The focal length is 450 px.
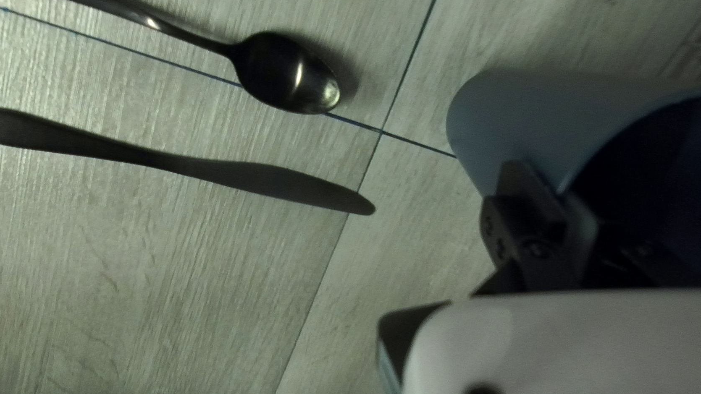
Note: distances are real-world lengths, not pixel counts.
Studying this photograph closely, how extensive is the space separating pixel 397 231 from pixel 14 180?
247 mm

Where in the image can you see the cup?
(498, 125)

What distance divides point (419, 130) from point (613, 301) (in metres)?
0.23

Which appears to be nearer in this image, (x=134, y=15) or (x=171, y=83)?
(x=134, y=15)

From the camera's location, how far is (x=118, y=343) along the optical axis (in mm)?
334

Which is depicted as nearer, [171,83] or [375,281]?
[171,83]

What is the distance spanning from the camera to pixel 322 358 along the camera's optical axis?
0.37 metres

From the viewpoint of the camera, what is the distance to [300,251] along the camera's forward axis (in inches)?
12.81

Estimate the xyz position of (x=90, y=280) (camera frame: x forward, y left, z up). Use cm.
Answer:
(30.9, 17.8, -5.7)

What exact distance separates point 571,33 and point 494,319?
273mm

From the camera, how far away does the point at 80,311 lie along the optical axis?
318mm

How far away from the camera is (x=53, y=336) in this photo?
32.3cm

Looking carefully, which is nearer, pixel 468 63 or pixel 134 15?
pixel 134 15

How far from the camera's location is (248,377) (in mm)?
367

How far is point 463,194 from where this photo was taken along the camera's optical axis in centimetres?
32.6

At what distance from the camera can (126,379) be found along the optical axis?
34.9 cm

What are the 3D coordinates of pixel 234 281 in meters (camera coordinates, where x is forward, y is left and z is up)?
(0.328, 0.084, -0.061)
